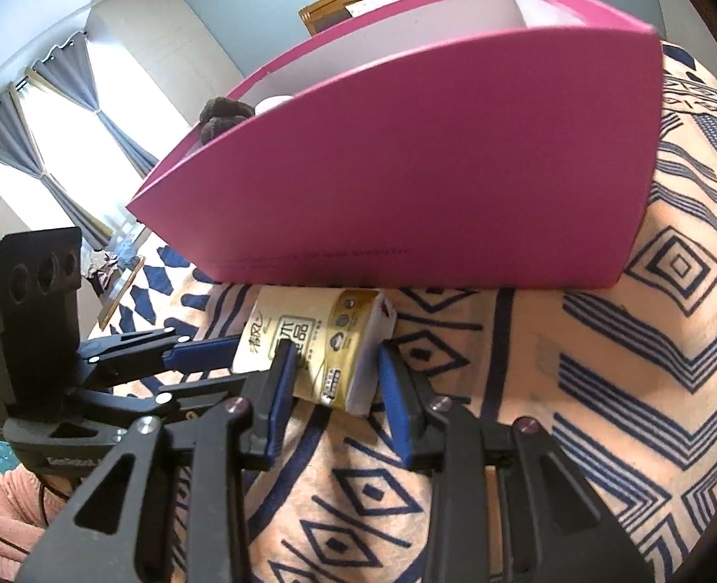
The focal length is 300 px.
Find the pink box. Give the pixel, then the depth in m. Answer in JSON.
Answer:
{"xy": [419, 173], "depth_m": 0.084}

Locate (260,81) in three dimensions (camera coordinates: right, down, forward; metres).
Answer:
(-0.108, -0.238, 0.267)

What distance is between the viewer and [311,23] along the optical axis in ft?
4.895

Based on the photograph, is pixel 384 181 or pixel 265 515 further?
pixel 265 515

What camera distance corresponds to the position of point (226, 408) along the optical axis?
2.94 inches

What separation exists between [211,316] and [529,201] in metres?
0.225

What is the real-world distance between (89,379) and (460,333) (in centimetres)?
19.3

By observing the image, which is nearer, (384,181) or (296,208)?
(384,181)

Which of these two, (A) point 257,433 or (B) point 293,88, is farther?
(B) point 293,88

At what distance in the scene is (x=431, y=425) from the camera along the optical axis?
0.077 metres

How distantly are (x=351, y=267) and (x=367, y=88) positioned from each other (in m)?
0.094

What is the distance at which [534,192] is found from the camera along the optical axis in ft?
0.245

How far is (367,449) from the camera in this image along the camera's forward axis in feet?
0.380

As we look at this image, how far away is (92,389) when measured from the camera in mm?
109

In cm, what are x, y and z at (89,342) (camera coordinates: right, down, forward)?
(-17.9, 3.9, 13.8)

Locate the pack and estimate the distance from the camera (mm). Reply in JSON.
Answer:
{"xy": [318, 342], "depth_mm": 121}

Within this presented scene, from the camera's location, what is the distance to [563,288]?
4.24 inches

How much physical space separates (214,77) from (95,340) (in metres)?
2.775

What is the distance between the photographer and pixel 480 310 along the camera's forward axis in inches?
4.91
